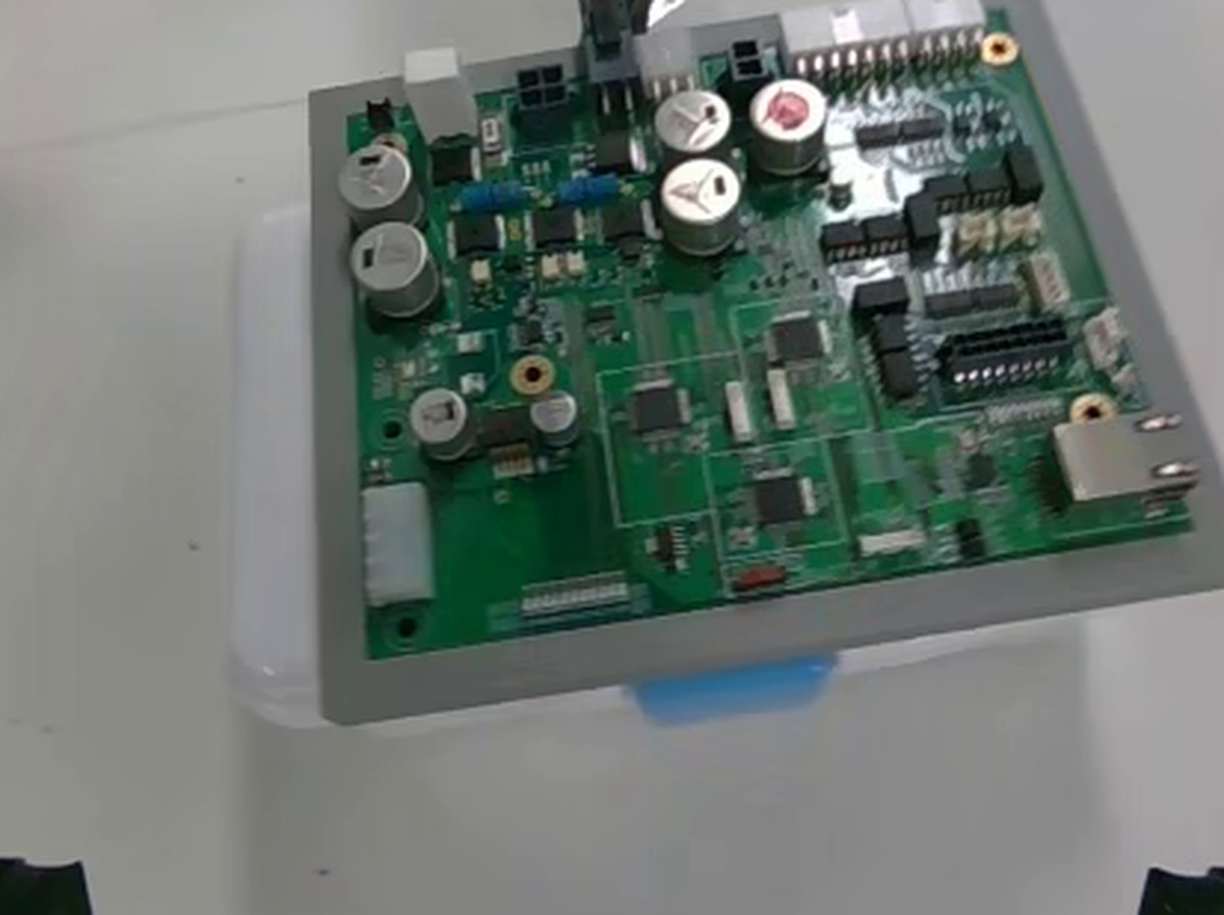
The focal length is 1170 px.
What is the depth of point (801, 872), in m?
0.341
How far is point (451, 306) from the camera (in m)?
0.276
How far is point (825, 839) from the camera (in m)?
0.345
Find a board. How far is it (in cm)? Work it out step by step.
Location: (837, 475)
Opposite edges: (357, 386), (1101, 270)
Size in pixels = sqrt((1101 - 357)**2 + (386 - 270)**2) = 753 px
Physical size ~ 17.2 cm
Distance from the camera = focal length * physical size / size in pixels = 1170 * 17.2 / 753 = 26.7 cm
